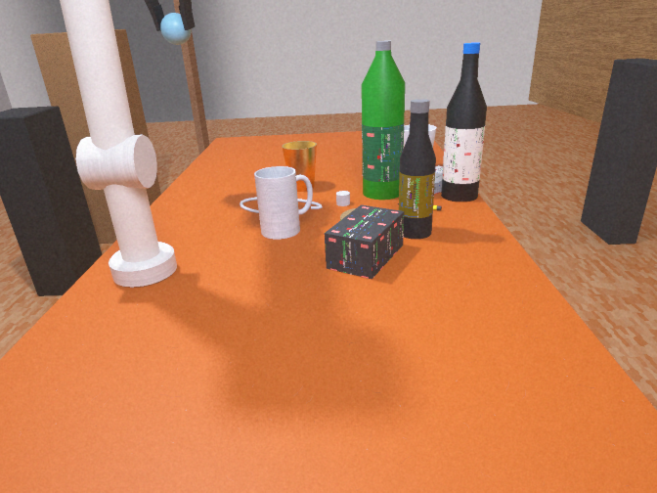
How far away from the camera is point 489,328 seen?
58.3 centimetres

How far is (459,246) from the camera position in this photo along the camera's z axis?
789 millimetres

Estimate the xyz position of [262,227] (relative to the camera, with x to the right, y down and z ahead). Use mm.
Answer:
(-121, -35, 855)

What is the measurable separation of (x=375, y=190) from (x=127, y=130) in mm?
521

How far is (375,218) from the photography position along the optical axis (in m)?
0.75

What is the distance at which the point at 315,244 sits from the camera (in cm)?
82.2

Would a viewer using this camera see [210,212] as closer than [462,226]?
No

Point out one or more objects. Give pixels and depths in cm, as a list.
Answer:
- mug [280, 201]: 81.6 cm
- box [364, 241]: 68.0 cm
- bottle [382, 125]: 93.3 cm

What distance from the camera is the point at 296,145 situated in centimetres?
109.0

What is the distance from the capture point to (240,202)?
1008 millimetres

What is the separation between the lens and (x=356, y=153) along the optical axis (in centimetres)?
135.7

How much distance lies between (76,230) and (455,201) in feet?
5.25

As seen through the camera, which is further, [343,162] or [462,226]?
[343,162]

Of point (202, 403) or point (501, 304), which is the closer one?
point (202, 403)

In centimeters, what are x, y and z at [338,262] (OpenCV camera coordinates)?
(1.6, 2.5, 72.1)

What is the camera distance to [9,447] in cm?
44.6

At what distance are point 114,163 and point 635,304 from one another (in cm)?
177.8

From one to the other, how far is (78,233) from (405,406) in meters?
1.84
